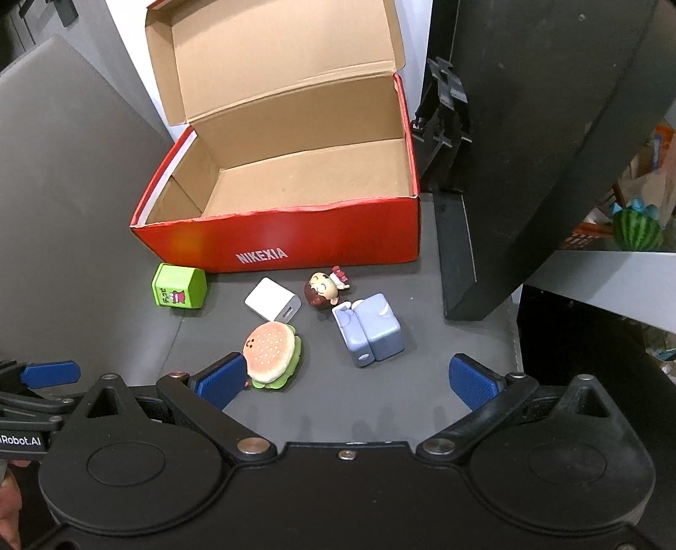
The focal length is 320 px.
If x-coordinates increased from the right edge toward the left edge, would the open red shoebox have a lower x-coordinate than the green cube toy near (180, 287)? -> yes
Is it false that the black clip stand near (444, 97) sits left of the photo's centre? -> yes
If someone pokes the right side of the open red shoebox from the camera's perspective, does it slide farther or closer with respect to the green cube toy near (180, 287)? -> closer
